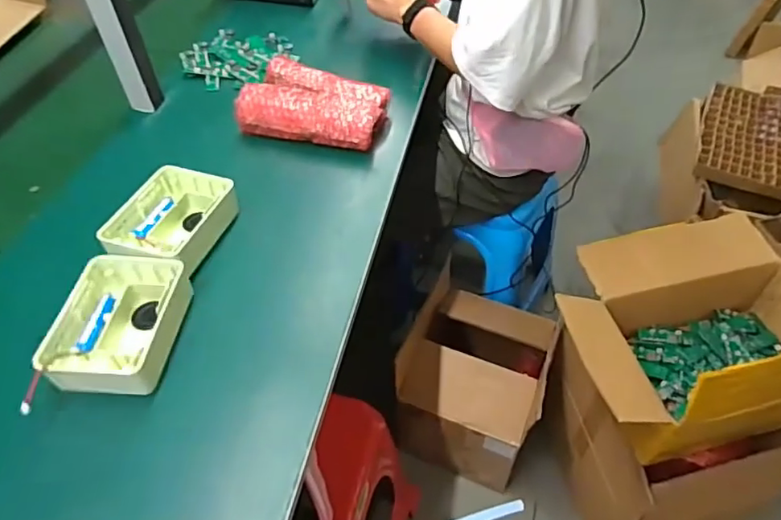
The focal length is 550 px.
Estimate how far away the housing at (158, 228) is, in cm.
68.6
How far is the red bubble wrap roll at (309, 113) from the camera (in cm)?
83.5
